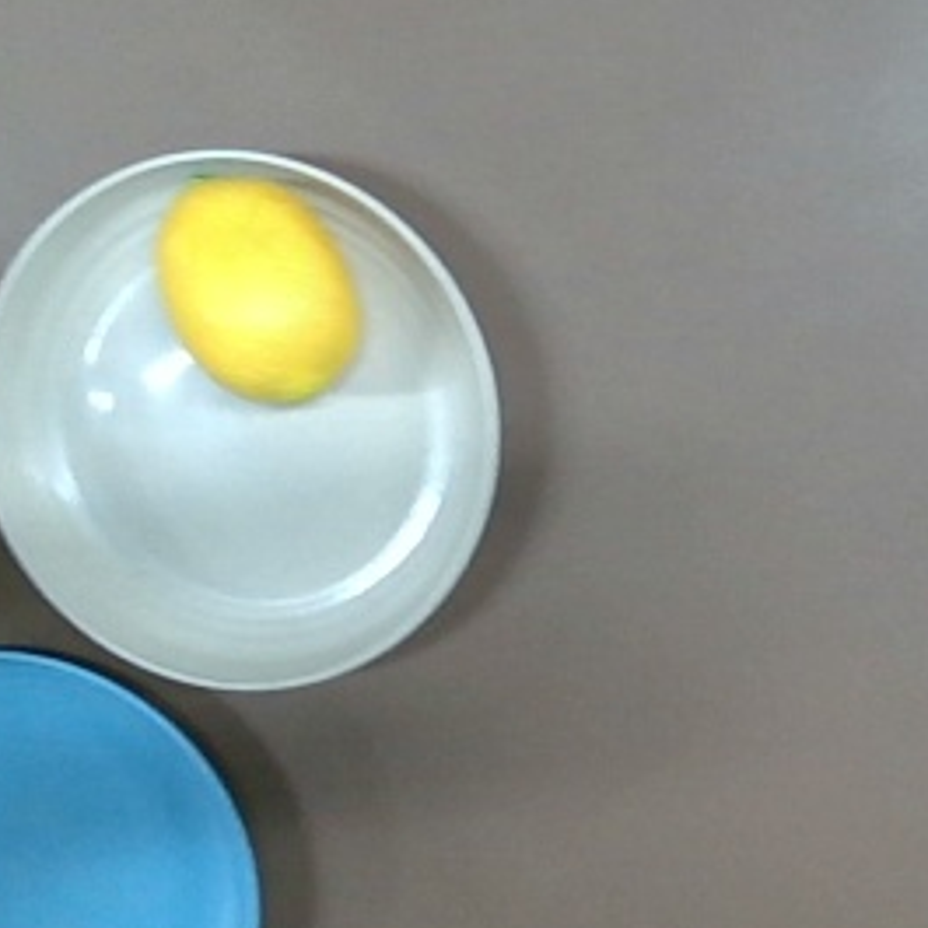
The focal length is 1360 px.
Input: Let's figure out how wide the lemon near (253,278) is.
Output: From the image, the width of the lemon near (253,278) is estimated at 2.4 inches.
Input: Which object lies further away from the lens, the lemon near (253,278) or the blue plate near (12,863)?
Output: Depth comparison of the lemon near (253,278) and the blue plate near (12,863): the farther is the blue plate.
